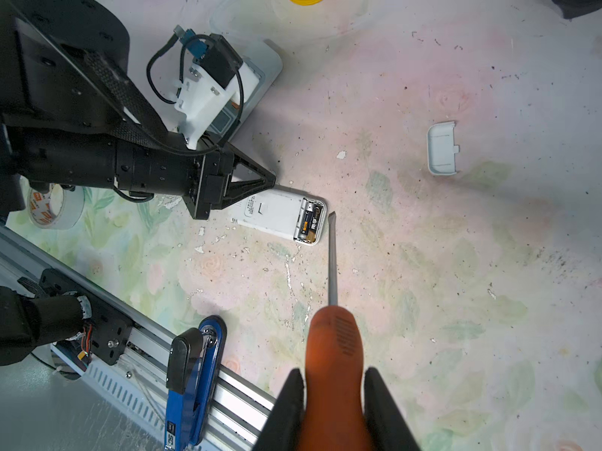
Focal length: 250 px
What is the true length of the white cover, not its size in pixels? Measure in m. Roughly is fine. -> 0.06 metres
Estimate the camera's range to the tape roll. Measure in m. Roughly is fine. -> 0.41 metres
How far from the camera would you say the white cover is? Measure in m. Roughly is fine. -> 0.29 metres
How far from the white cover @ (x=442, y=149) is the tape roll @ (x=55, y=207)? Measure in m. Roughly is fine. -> 0.59 metres
